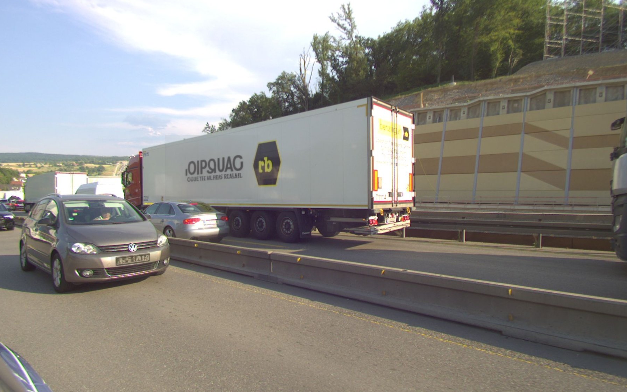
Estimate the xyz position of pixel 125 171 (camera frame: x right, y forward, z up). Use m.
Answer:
(-10.59, 19.25, 1.34)

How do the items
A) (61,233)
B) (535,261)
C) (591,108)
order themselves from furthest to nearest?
(591,108) > (535,261) > (61,233)

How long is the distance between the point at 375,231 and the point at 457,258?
2.08 m

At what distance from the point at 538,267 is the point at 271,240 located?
771 centimetres

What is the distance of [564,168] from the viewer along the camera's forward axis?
1672 inches

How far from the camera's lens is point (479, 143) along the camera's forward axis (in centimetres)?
4837

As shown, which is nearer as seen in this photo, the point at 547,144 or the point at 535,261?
the point at 535,261

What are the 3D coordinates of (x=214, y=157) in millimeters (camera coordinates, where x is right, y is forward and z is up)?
(-3901, 13569, 1470)

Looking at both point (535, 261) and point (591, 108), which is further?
point (591, 108)

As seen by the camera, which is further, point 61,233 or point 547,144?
point 547,144

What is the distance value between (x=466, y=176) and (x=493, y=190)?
3.88 meters

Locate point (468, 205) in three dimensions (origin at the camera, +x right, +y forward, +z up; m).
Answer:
(19.22, 44.39, -1.14)

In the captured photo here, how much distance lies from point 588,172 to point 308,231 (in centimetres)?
4374

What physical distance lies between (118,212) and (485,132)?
49.8 m

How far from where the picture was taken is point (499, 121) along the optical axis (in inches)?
1863

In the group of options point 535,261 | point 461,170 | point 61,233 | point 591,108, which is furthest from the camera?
point 461,170

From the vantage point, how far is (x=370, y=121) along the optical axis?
9.08m

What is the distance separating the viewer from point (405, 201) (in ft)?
34.5

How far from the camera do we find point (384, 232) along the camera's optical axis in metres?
9.78

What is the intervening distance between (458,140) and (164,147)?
44.1m

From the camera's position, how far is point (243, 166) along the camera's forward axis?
12.4 metres

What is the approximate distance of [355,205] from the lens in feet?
30.9

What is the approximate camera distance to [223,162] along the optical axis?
13.2m
